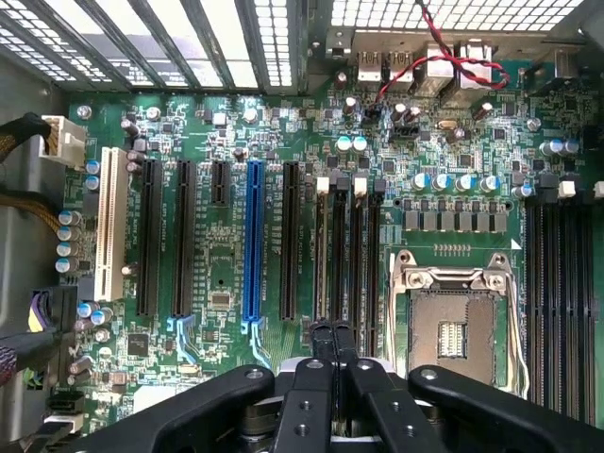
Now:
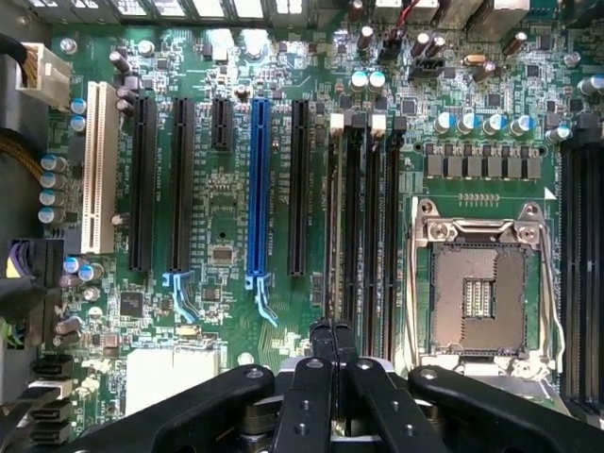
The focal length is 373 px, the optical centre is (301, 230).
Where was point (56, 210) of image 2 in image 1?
[71, 260]
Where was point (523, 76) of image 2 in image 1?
[491, 139]
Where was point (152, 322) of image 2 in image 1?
[157, 361]
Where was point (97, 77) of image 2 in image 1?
[110, 141]
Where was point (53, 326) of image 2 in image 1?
[67, 366]
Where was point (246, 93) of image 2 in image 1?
[243, 154]
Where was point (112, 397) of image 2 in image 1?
hidden
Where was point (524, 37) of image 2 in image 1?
[490, 107]
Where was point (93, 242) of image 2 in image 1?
[105, 290]
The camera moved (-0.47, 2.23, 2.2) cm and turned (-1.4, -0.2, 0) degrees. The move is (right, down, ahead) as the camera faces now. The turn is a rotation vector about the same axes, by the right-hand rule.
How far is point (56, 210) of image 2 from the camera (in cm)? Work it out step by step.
Match in image 1: (71, 260)
Lens distortion: small
Without the rotation = (71, 260) rotated by (1.4, 0.2, 0) degrees = (73, 251)
Parallax in y = 251 - 210 = 41 px
Pixels from centre = 251 - 230 = 21 px
Depth = (focal length * move down - pixels from centre * move ahead) / parallax = (373 * 2.23 - 21 * 2.2) / 41 = (831.79 - 46.2) / 41 = 785.59 / 41 = 19.2 cm
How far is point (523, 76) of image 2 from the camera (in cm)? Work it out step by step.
Match in image 1: (491, 139)
Lens distortion: small
Without the rotation = (491, 139) rotated by (1.4, 0.2, 0) degrees = (494, 129)
Parallax in y = 129 - 76 = 53 px
Pixels from centre = 129 - 230 = -101 px
Depth = (focal length * move down - pixels from centre * move ahead) / parallax = (373 * 2.23 - (-101) * 2.2) / 53 = (831.79 - (-222.2)) / 53 = 1053.99 / 53 = 19.9 cm
